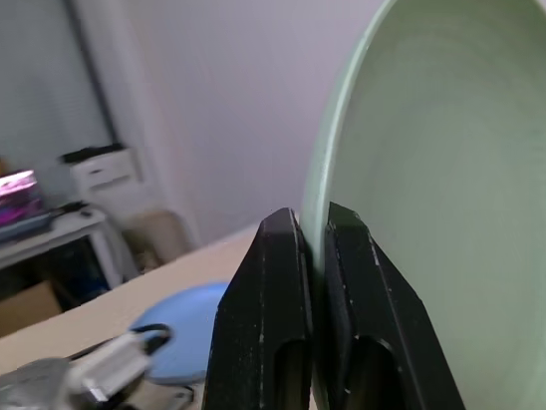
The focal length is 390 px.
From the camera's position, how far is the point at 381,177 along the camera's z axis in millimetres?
118

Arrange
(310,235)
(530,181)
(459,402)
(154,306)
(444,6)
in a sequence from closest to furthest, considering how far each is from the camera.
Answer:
(459,402)
(310,235)
(444,6)
(530,181)
(154,306)

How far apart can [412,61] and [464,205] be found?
56 millimetres

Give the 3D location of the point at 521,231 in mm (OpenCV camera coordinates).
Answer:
(105, 11, 166)

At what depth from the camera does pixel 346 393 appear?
66mm

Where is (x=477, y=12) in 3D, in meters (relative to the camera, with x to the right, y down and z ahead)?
(0.070, -0.065, 0.131)

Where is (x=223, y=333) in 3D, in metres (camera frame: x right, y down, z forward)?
(-0.008, 0.020, 0.063)

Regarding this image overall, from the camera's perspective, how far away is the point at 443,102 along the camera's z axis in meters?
0.14

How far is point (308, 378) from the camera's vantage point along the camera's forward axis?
6.3 centimetres

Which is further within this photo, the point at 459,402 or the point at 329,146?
the point at 329,146

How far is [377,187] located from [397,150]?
0.61 inches

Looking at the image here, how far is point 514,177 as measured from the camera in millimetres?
165

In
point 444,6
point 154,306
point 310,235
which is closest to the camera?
point 310,235

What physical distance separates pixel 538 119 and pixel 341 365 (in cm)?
15.8

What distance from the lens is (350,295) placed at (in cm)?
6.5

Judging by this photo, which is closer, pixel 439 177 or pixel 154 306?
pixel 439 177

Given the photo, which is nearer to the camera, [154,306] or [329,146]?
[329,146]

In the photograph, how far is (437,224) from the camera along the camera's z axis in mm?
134

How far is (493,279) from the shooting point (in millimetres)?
153

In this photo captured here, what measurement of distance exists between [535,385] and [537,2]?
0.14 metres

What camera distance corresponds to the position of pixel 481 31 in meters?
0.14

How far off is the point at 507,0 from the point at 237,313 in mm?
140

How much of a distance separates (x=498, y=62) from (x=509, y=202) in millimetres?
56
